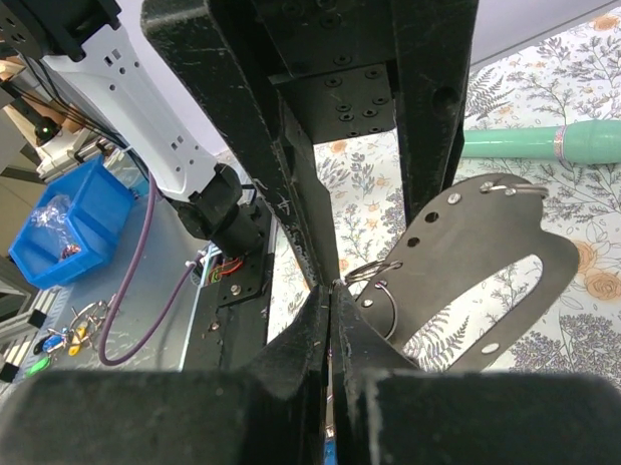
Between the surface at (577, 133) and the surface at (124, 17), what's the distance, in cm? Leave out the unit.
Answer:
68.3
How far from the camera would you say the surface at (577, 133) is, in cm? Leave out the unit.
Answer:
42.4
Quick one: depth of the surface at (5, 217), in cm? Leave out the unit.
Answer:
270.8
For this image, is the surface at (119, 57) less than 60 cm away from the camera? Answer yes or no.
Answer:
yes
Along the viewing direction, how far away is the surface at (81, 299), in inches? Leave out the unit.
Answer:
31.6
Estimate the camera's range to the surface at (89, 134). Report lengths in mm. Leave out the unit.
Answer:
1416
